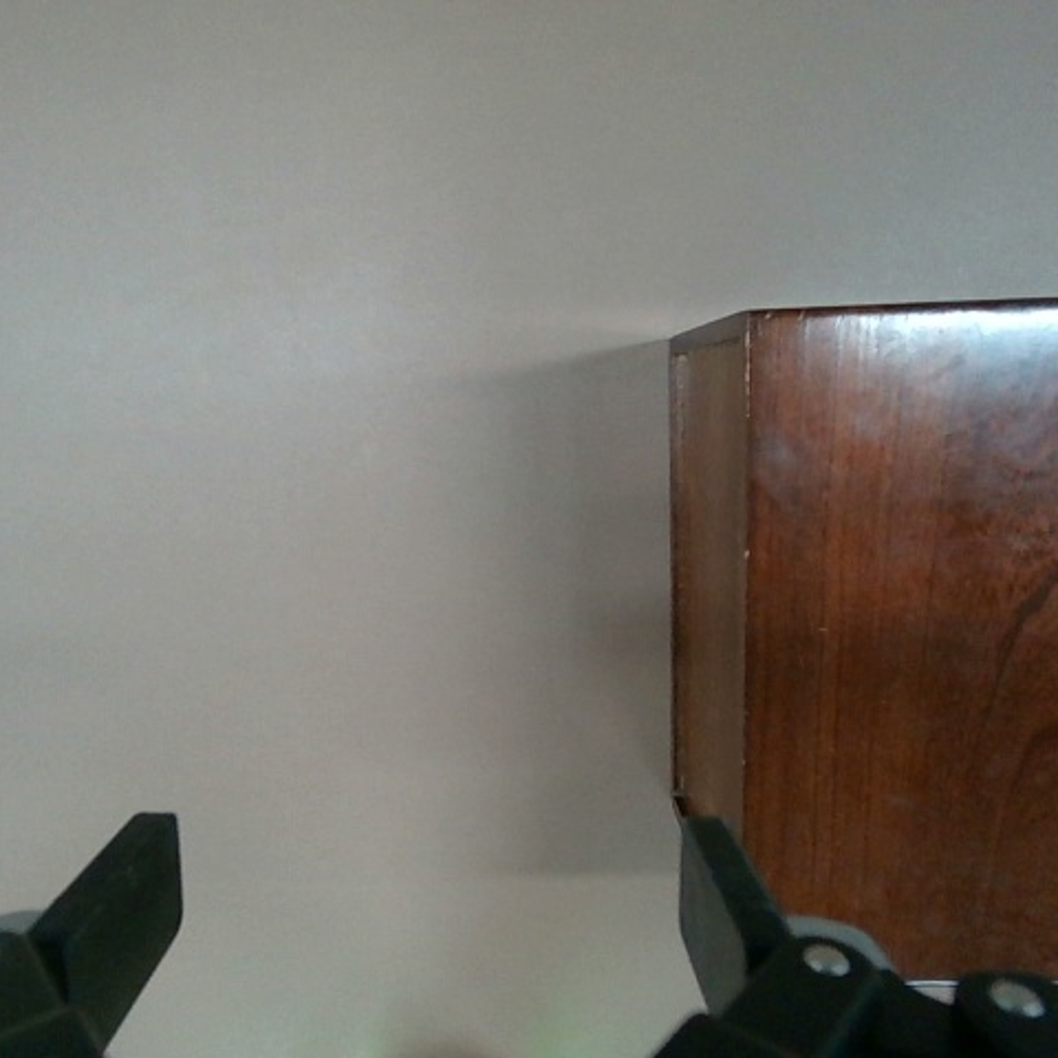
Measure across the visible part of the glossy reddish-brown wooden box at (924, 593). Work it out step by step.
Actual span ~ 33.6 cm
Opposite edges: (924, 305), (924, 975)
Apparent span = 975 - 305 = 670 px
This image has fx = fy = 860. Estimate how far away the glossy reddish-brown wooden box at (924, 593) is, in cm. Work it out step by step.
Distance = focal length * actual span / apparent span = 860 * 33.6 / 670 = 43.1 cm
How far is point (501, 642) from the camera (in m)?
0.637
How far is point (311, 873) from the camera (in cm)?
67.6
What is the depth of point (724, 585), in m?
0.452
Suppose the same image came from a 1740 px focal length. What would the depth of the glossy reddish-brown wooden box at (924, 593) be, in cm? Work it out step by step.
Distance = focal length * actual span / apparent span = 1740 * 33.6 / 670 = 87.3 cm
